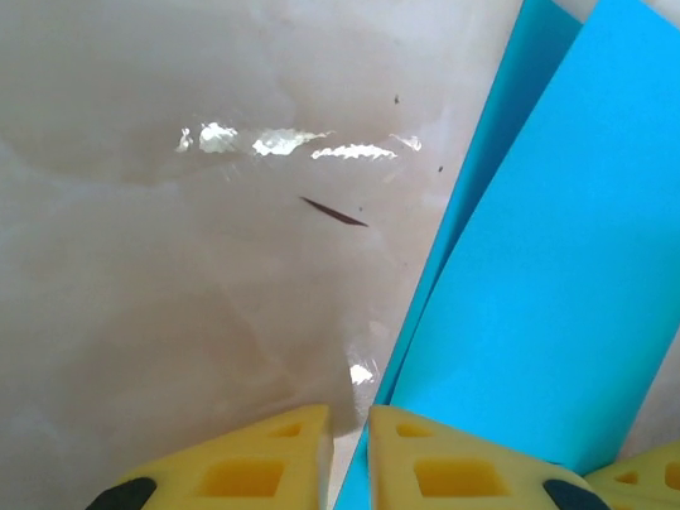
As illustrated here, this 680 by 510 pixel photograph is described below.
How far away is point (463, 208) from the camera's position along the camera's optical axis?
0.093 metres

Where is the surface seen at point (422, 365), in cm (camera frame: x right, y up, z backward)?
(1.6, -2.2, -10.0)

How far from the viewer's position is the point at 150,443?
0.078 m

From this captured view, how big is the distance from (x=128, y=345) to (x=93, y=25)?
0.139ft

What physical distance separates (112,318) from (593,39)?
0.099m

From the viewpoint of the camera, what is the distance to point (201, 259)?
0.238 ft

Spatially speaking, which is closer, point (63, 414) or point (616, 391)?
point (63, 414)

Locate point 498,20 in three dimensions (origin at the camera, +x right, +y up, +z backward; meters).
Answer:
(0.027, 0.040, -0.084)

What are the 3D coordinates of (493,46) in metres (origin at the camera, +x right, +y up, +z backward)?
(0.027, 0.036, -0.084)

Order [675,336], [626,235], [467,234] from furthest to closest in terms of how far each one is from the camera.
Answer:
[675,336] → [626,235] → [467,234]

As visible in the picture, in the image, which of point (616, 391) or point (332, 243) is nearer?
point (332, 243)

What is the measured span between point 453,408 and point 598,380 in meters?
0.050

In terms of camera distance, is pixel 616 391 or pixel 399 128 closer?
pixel 399 128

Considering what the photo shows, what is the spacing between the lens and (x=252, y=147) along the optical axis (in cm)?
7.1

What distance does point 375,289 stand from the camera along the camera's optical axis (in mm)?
89

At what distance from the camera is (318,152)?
76 mm

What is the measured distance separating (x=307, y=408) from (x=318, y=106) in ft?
0.167

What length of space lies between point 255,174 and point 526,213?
5.8cm

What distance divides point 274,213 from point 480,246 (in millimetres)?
44

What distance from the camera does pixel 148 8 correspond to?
0.060 metres

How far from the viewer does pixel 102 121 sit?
0.061 m

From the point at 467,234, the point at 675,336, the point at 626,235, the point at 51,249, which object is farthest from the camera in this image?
the point at 675,336

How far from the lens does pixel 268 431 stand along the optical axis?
0.079 m
